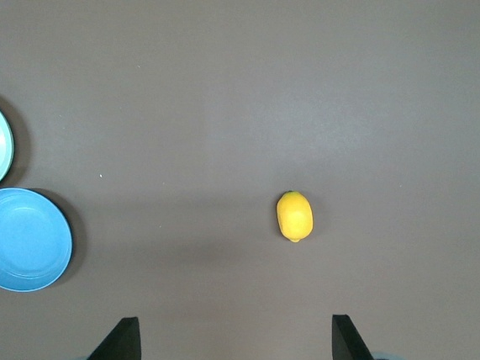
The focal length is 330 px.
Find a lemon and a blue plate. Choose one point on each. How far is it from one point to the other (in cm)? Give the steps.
Lemon: at (293, 209), depth ~ 54.9 cm
Blue plate: at (29, 231), depth ~ 61.4 cm
Gap in the image plane ~ 49.8 cm
Depth gap = 61.4 - 54.9 = 6.5 cm
Distance = sqrt(gap in the image plane**2 + depth gap**2) = sqrt(49.8**2 + 6.5**2) = 50.2 cm
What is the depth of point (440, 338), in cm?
64.7
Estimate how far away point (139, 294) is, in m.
0.639
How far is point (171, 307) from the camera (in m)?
0.643
